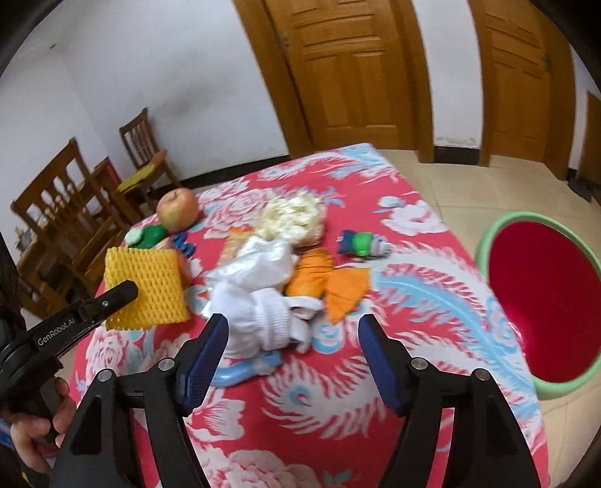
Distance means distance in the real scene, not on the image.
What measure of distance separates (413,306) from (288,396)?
0.382 ft

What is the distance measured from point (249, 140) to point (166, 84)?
0.845m

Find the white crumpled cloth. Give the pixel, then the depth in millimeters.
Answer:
(263, 300), 138 millimeters

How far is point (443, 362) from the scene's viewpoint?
126mm

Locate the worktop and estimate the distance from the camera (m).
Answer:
[375,432], 0.111 m

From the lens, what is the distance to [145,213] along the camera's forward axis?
195.2 cm

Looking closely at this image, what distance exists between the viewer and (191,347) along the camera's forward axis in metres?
0.083

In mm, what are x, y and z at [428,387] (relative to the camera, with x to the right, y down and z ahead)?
(44, 43, 59)

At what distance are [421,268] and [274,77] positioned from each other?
1.481 metres

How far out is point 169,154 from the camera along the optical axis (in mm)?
1684

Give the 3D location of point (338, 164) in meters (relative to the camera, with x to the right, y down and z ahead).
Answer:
(0.070, -0.148, 0.349)

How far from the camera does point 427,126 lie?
107.3cm

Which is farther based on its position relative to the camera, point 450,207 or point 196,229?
point 450,207

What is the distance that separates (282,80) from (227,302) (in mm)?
1593

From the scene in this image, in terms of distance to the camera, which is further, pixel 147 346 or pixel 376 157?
pixel 376 157

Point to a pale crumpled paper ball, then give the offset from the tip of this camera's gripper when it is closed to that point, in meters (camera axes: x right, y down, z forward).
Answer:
(293, 216), offset (-0.003, -0.075, 0.087)

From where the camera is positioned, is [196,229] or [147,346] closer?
[147,346]

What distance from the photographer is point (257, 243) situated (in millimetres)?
210

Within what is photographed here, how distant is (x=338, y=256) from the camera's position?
0.222m

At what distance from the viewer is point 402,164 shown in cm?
130.5

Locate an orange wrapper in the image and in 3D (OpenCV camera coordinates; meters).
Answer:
(326, 282), at (0.025, 0.020, 0.186)
